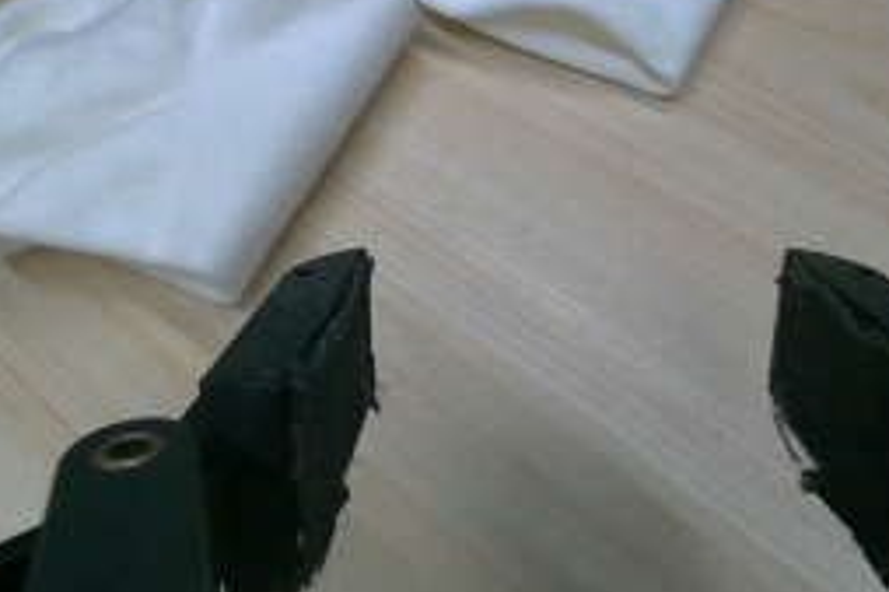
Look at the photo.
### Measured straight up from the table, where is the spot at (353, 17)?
Its height is 1.9 cm.

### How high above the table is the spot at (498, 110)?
It's 0.0 cm up.

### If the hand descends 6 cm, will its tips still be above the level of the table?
no

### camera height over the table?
The camera is at 13.1 cm.

